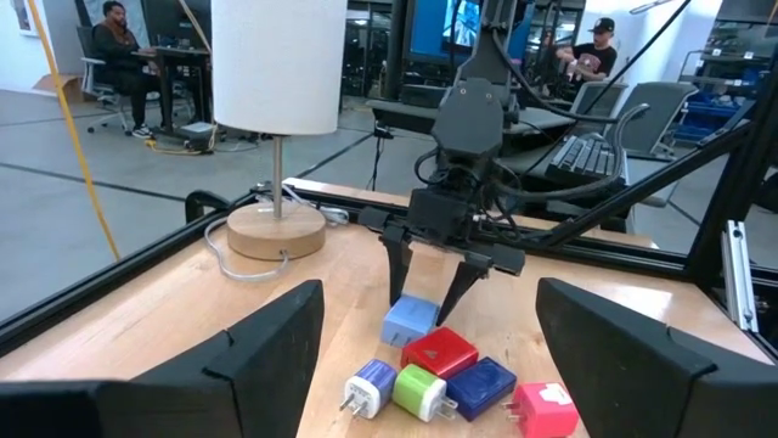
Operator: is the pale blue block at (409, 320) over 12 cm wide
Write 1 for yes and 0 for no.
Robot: 0
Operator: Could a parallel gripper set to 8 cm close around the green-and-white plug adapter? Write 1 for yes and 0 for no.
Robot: 1
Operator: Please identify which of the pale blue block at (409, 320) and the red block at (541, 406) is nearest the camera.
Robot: red block
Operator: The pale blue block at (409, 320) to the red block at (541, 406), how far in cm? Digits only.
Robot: 14.0
